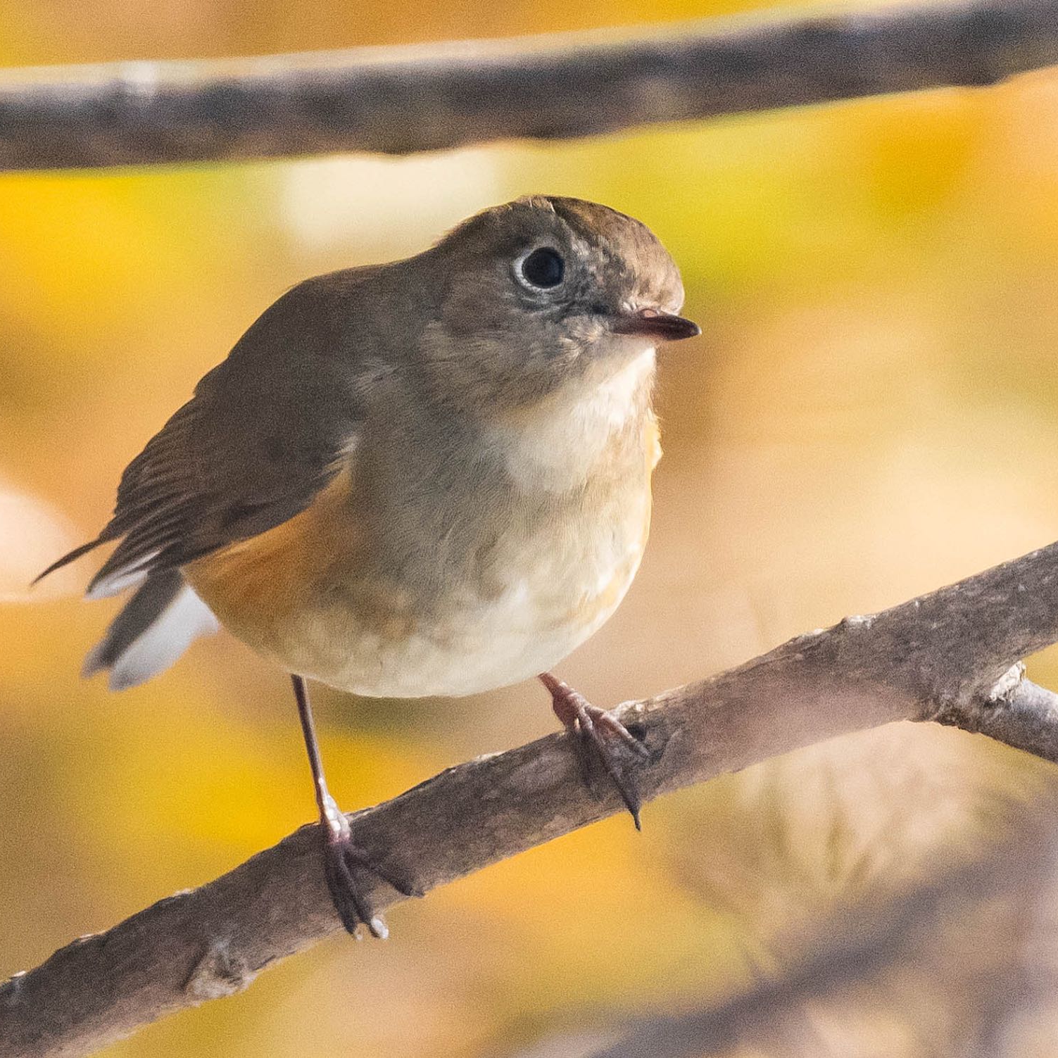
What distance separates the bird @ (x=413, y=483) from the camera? About 295 millimetres.
